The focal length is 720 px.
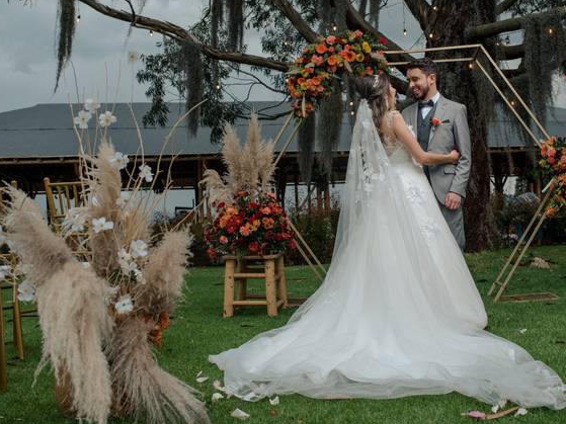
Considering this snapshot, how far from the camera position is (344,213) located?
15.6 feet

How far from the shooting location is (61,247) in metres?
2.56

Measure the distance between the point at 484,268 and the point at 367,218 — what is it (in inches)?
191

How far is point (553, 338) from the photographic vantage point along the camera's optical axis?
4474 millimetres

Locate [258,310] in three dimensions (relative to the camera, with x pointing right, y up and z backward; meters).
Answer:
(-0.22, -0.89, -6.53)

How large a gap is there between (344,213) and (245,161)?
5.79 feet

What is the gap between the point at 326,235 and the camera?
12306mm

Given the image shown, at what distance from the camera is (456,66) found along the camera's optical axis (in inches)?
383

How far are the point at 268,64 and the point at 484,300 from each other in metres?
5.30

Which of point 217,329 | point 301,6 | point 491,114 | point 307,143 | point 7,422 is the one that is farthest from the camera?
point 301,6

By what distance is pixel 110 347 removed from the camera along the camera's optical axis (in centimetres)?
279

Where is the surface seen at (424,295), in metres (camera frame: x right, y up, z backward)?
(0.83, -0.49, -4.17)

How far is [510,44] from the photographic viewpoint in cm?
1134

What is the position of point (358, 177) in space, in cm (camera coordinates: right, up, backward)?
(50, 23, -476)

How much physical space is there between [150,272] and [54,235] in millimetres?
384

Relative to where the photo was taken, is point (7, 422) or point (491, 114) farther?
point (491, 114)

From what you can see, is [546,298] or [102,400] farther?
[546,298]

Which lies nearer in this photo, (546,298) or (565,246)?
(546,298)

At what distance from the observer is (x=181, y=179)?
72.5 feet

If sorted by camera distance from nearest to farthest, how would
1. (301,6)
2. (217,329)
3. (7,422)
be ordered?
(7,422) < (217,329) < (301,6)

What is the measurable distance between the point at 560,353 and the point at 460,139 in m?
1.73

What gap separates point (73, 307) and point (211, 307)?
180 inches

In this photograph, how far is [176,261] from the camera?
2.73m
